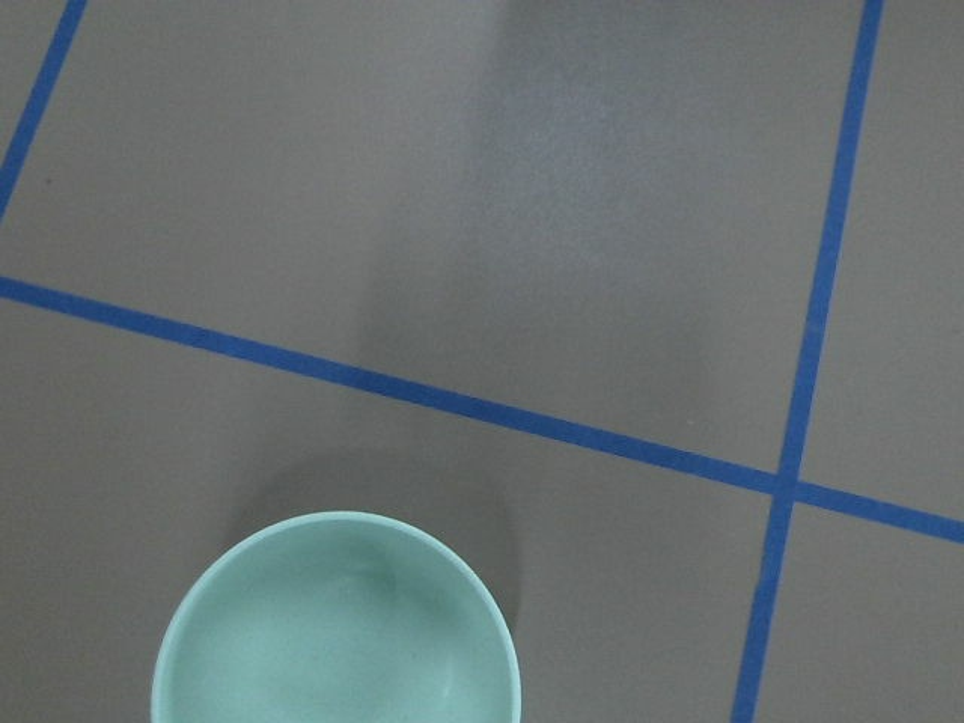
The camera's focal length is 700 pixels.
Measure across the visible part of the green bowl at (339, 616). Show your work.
Real span ≈ 12.3 cm
Opposite edges: (173, 617), (502, 617)
Span in pixels = 502 - 173 = 329 px
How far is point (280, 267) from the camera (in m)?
0.33
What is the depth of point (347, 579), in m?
0.31
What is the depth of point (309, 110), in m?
0.34
